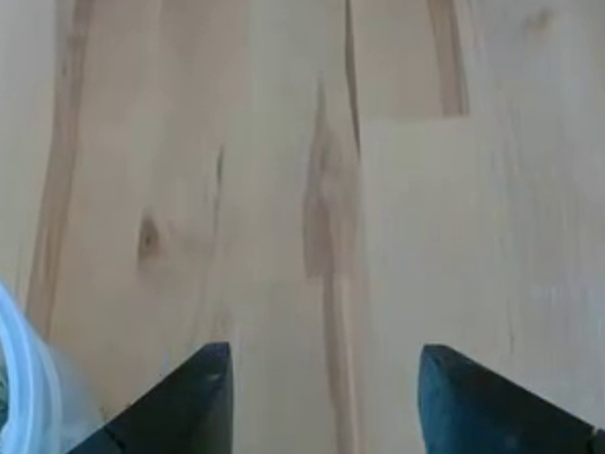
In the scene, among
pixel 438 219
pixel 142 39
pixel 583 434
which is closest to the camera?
pixel 583 434

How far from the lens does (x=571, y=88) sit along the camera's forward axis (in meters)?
0.26

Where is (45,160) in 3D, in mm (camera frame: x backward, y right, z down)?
(-278, -110, -28)

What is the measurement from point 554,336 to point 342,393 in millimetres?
73

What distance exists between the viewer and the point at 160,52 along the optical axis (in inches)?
11.67

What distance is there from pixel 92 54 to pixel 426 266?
179 millimetres

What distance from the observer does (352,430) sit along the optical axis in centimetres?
21.6

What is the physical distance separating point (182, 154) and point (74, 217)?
5.1cm

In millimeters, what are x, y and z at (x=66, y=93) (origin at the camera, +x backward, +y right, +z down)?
(-293, -106, -60)

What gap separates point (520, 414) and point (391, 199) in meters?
0.17

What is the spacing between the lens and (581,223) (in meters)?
0.24

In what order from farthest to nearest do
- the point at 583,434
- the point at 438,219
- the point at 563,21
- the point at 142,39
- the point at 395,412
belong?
the point at 142,39
the point at 563,21
the point at 438,219
the point at 395,412
the point at 583,434

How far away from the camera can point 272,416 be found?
221mm

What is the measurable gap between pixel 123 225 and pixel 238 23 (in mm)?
106

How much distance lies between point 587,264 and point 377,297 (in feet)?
0.24

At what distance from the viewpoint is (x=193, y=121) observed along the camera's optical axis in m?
0.28

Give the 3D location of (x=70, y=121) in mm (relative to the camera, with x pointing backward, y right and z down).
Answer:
(-286, -101, -46)

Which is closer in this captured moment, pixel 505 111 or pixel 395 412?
pixel 395 412

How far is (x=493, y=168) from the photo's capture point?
251 millimetres

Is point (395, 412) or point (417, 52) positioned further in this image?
point (417, 52)

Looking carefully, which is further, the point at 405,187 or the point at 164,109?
the point at 164,109

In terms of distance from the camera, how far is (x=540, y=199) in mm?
244

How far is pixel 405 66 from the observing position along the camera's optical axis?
0.28 metres
